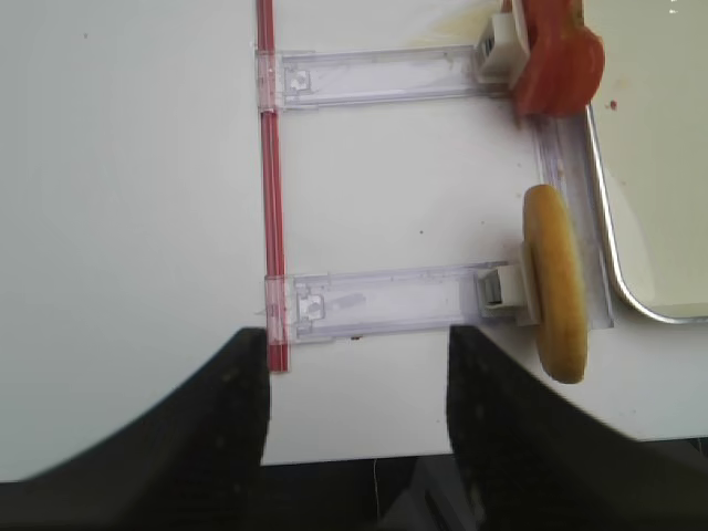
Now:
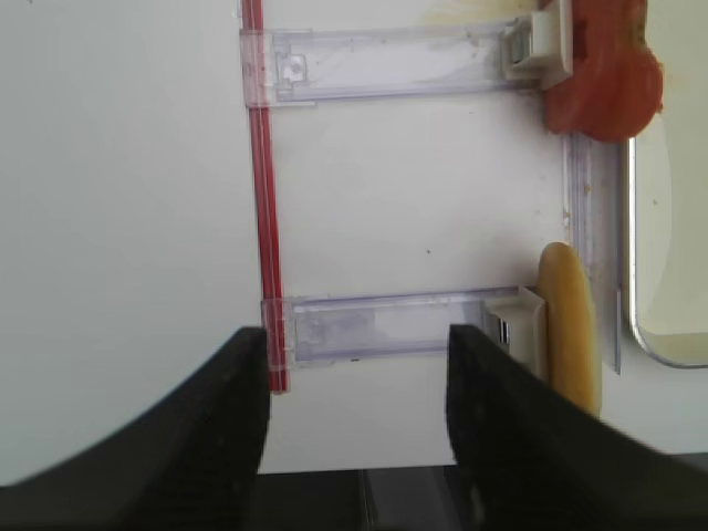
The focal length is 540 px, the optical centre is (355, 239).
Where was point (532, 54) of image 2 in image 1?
[495, 45]
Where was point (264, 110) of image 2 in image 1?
[274, 114]
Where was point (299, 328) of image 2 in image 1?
[300, 303]
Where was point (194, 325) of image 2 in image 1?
[200, 305]
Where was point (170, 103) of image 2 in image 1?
[193, 109]
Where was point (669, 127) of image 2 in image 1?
[624, 121]
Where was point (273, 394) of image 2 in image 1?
[274, 377]
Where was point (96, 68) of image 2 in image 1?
[133, 83]
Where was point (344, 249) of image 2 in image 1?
[343, 230]
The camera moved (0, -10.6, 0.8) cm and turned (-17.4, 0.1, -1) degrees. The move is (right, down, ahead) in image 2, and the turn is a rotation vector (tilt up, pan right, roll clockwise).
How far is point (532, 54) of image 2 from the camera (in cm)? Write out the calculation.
Same point in image 1: (495, 45)
Lens distortion: small
With the camera's turn undone = (495, 45) rotated by (17.4, -0.1, 1) degrees = (525, -167)
Parallax in y = -167 − 54 = -221 px
Pixels from centre = -167 − 239 = -406 px
Depth = (focal length × move down − pixels from centre × move ahead) / parallax = (540 × (-10.6) − (-406) × 0.8) / (-221) = (-5724 − (-324.8)) / (-221) = -5399.2 / (-221) = 24.4 cm
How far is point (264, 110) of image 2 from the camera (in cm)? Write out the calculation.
Same point in image 1: (274, 114)
Lens distortion: small
With the camera's turn undone = (274, 114) rotated by (17.4, -0.1, 1) degrees = (266, -80)
Parallax in y = -80 − 110 = -190 px
Pixels from centre = -80 − 239 = -319 px
Depth = (focal length × move down − pixels from centre × move ahead) / parallax = (540 × (-10.6) − (-319) × 0.8) / (-190) = (-5724 − (-255.2)) / (-190) = -5468.8 / (-190) = 28.8 cm
